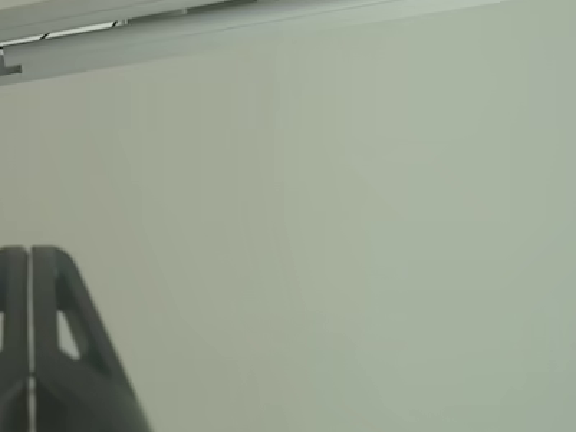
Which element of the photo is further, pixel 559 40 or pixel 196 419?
pixel 196 419

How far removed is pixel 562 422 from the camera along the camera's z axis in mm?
1151

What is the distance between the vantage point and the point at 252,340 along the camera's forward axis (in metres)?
0.911

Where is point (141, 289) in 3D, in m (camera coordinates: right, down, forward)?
(-0.166, 0.086, 0.826)

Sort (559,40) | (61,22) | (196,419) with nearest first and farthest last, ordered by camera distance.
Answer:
(61,22) < (559,40) < (196,419)

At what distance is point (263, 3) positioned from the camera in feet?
2.360

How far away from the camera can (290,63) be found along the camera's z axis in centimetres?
75.3

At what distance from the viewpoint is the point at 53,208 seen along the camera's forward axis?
0.741 m

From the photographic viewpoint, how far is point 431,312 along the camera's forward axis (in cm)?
97.2

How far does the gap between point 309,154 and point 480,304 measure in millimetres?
326

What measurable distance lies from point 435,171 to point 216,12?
1.027 ft

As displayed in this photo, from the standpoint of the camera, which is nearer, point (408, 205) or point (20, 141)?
point (20, 141)

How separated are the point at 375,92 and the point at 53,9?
346mm

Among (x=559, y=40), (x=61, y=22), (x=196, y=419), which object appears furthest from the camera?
(x=196, y=419)

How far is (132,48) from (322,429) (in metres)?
0.602

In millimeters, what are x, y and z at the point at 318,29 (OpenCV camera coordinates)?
(28, -187, 745)

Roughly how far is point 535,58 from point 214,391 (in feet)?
1.716

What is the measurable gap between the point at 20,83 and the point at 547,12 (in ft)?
1.742

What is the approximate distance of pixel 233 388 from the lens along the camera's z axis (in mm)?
941

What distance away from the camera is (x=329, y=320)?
3.060 feet

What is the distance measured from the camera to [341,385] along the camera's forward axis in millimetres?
994

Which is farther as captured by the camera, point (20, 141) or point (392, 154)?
point (392, 154)

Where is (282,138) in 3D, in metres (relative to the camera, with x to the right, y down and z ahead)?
(-0.007, -0.084, 0.790)
